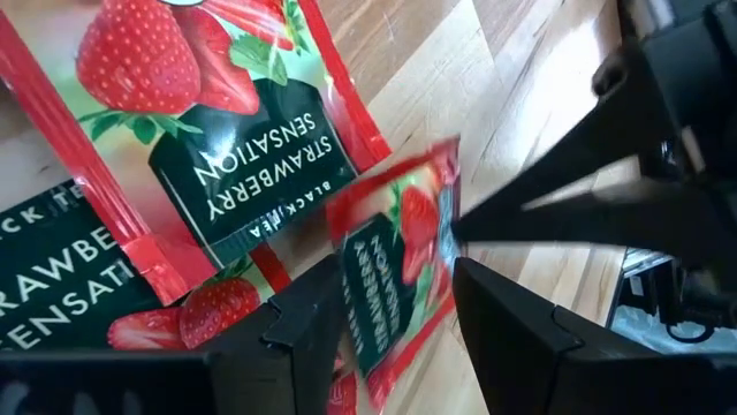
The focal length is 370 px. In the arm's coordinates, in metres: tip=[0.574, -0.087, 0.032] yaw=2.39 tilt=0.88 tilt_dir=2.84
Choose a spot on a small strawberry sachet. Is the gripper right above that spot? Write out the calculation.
Small strawberry sachet: at (393, 212)
Going straight down, the gripper lands at: (386, 273)
Offset right in the image ≈ 0.003 m
Offset up in the image ≈ 0.018 m
Image right, in the arm's axes = (cos(yaw), sin(yaw)) = (cos(2.39), sin(2.39)) = (-0.731, 0.683)
Image up, in the arm's axes = (-sin(yaw), cos(yaw)) = (-0.683, -0.731)
Move = offset right × image right + offset up × image up = 0.003 × (-0.731, 0.683) + 0.018 × (-0.683, -0.731) = (-0.014, -0.011) m
Target = tip + move = (0.574, -0.087) + (-0.014, -0.011) = (0.560, -0.098) m
Length of the move = √((-0.014)² + (-0.011)²) = 0.018 m
Lined up (within 0.02 m)? 0.018 < 0.02, so yes
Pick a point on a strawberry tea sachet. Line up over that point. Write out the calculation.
Strawberry tea sachet: at (190, 102)
Going straight down, the gripper lands at: (386, 273)
Offset right in the image ≈ -0.058 m
Offset up in the image ≈ 0.040 m
Image right, in the arm's axes = (cos(yaw), sin(yaw)) = (cos(2.39), sin(2.39)) = (-0.731, 0.683)
Image up, in the arm's axes = (-sin(yaw), cos(yaw)) = (-0.683, -0.731)
Move = offset right × image right + offset up × image up = -0.058 × (-0.731, 0.683) + 0.040 × (-0.683, -0.731) = (0.015, -0.069) m
Target = tip + move = (0.574, -0.087) + (0.015, -0.069) = (0.589, -0.156) m
Length of the move = √(0.015² + (-0.069)²) = 0.071 m
Lined up to begin with (within 0.02 m)? 0.071 ≥ 0.02, so no
